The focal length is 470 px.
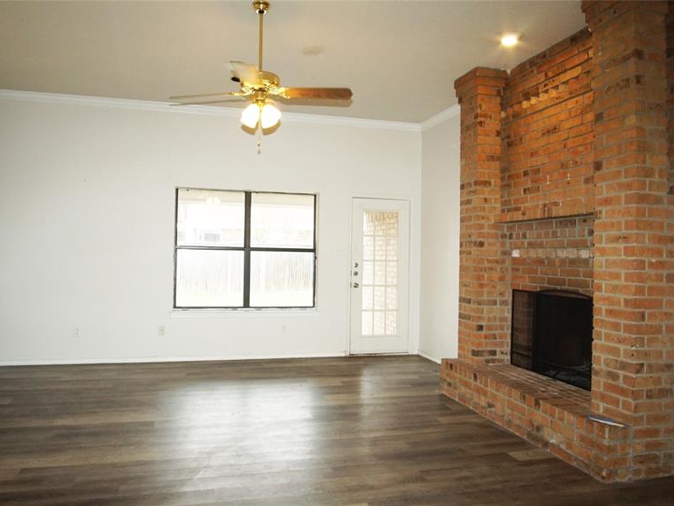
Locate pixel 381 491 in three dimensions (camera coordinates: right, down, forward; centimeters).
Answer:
(24, 128, 255)

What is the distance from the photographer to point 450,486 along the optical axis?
8.71ft

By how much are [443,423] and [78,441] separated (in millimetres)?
2591

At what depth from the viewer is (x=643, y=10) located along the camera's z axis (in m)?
2.90

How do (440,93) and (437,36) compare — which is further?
(440,93)

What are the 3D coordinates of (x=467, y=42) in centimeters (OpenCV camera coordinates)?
(101, -164, 377)

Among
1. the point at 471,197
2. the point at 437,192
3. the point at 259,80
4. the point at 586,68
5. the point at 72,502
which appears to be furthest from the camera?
the point at 437,192

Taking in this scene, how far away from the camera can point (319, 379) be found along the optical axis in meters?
4.71

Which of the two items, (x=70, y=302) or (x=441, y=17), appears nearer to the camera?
(x=441, y=17)

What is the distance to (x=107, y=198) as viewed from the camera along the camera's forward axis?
504 centimetres

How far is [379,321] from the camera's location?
6.00 metres

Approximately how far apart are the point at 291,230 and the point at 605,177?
348 centimetres

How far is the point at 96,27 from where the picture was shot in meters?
3.39

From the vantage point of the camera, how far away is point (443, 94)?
4985 mm

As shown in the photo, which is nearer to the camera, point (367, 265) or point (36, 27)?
point (36, 27)

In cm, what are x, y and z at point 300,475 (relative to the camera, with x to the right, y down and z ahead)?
(-21, 127, 267)

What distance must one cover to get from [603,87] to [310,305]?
12.2 feet

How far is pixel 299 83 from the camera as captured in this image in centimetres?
462

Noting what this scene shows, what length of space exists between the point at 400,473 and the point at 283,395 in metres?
1.61

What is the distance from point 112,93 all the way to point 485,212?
397 centimetres

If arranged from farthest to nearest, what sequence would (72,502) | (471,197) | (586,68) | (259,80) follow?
1. (471,197)
2. (586,68)
3. (259,80)
4. (72,502)

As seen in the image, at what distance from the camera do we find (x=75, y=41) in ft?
11.8

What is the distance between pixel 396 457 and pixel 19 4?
12.8 feet
